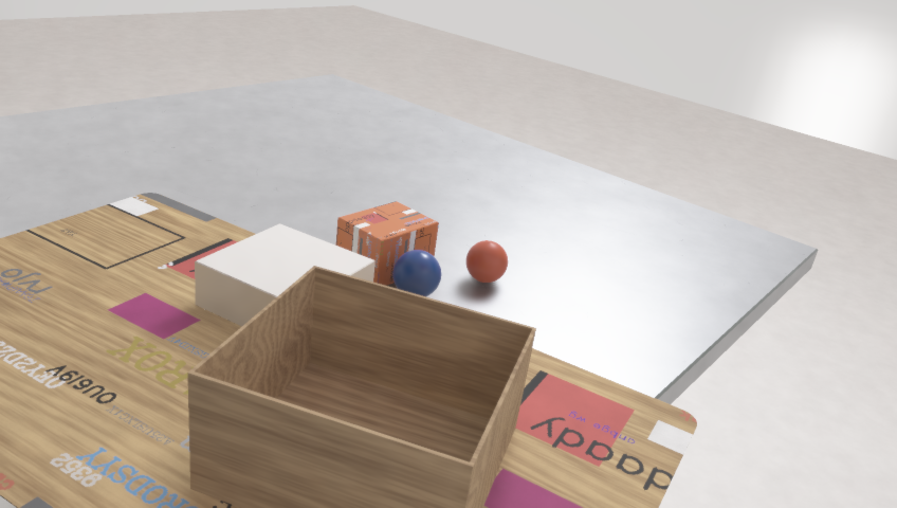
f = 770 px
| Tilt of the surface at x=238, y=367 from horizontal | 90° |
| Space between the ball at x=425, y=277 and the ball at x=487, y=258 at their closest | 3.8 cm |
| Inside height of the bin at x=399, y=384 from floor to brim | 8.0 cm |
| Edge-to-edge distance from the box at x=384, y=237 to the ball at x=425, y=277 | 0.5 cm |
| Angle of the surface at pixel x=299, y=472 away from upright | 0° |
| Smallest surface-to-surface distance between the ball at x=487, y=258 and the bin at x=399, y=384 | 18.3 cm |
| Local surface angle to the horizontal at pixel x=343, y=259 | 0° |
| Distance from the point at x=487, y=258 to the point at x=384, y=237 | 9.9 cm |
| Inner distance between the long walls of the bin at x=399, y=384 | 14.1 cm |
